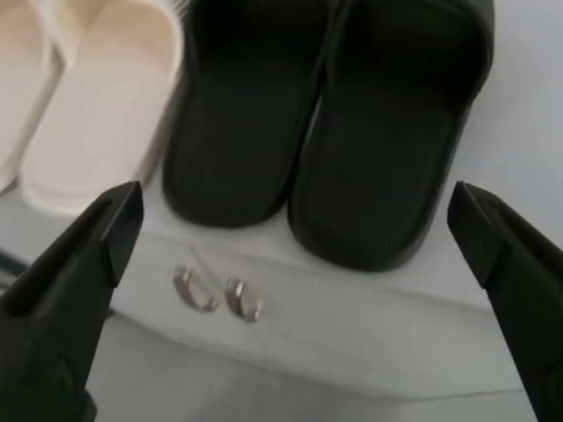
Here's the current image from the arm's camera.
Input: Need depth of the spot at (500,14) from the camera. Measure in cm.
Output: about 31.0 centimetres
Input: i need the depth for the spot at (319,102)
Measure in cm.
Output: about 27.2 centimetres
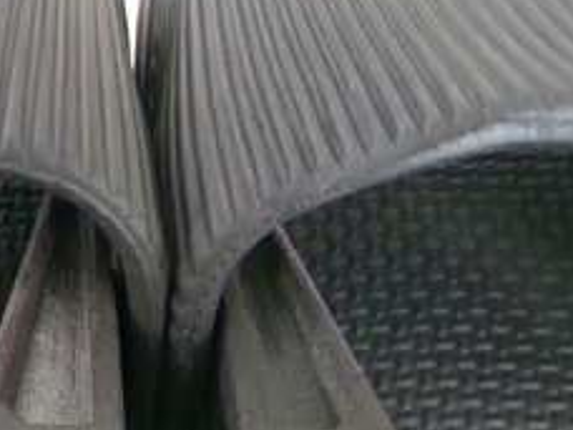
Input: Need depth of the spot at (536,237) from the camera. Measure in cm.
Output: about 13.3 centimetres
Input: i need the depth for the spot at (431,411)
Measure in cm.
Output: about 11.4 centimetres
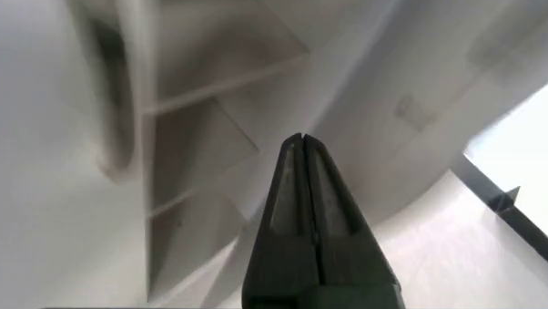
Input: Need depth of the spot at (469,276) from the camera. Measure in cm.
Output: about 98.5 centimetres
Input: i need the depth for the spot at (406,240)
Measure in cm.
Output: about 103.8 centimetres
